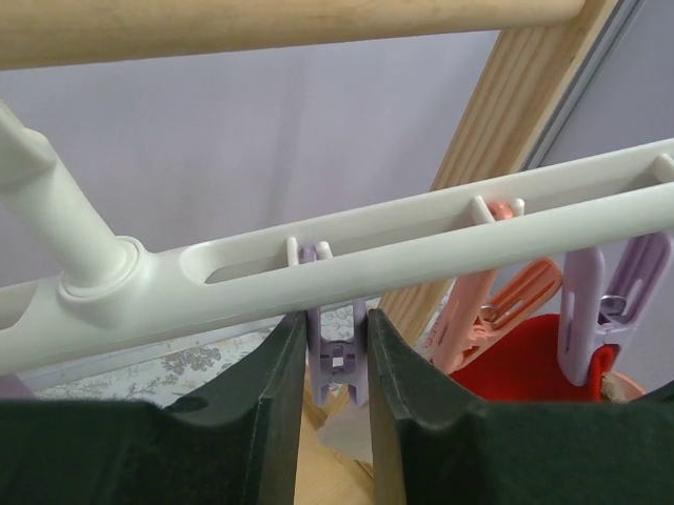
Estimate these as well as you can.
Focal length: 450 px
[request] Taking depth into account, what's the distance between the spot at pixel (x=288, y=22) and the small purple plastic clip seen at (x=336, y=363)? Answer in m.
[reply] 0.098 m
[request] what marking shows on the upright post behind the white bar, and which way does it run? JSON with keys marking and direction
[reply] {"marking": "wood grain", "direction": "lengthwise"}
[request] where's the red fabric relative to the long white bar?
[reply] The red fabric is under the white bar, on the right side.
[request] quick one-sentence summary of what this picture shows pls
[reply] A dark two-finger gripper is holding one of several coloured plastic clips attached to a white plastic frame.
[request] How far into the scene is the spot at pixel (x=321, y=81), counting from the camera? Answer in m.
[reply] 0.500 m
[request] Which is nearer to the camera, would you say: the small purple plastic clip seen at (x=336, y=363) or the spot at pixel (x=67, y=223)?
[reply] the spot at pixel (x=67, y=223)
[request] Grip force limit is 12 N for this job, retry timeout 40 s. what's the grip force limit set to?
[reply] 12 N
